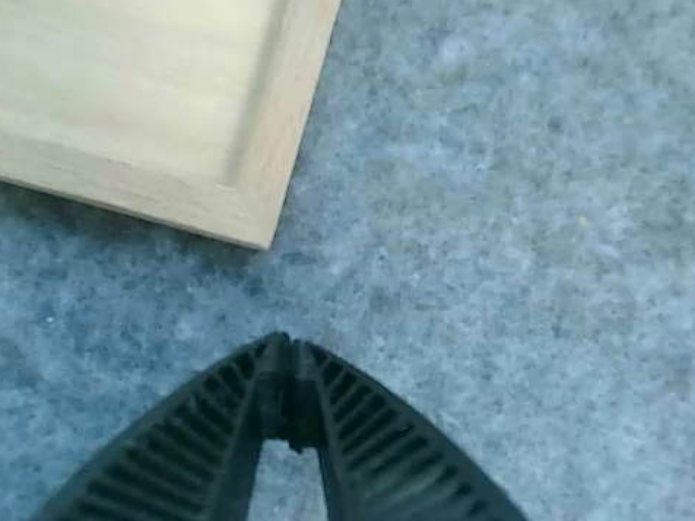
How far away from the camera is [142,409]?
0.438 ft

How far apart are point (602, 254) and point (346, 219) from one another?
5.5 centimetres

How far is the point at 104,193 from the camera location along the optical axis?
0.444ft

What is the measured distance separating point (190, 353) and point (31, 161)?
52mm

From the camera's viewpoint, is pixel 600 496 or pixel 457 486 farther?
pixel 600 496

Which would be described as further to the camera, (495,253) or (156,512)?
(495,253)

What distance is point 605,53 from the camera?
146mm

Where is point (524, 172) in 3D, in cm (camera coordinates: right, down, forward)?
(3.8, -1.9, 14.3)

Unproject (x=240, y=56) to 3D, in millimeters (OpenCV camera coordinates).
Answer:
(-23, -44, 141)

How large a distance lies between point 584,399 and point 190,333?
0.270 feet

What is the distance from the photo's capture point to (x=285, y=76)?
0.141 m

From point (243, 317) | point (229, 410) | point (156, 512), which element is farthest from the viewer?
point (243, 317)

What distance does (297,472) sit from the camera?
13.3 centimetres

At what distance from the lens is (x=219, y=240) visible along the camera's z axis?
0.138 m

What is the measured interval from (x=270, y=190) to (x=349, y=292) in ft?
0.089

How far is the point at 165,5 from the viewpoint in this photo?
140 mm

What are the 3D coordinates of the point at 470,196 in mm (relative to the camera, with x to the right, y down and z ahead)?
(27, -14, 141)

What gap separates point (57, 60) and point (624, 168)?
12.4cm

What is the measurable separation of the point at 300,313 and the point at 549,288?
5.3 centimetres

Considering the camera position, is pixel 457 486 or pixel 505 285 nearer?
pixel 457 486

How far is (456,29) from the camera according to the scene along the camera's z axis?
0.477 feet

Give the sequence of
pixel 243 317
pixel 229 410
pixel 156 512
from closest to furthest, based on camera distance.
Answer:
pixel 156 512 < pixel 229 410 < pixel 243 317

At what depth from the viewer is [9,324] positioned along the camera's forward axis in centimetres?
13.4
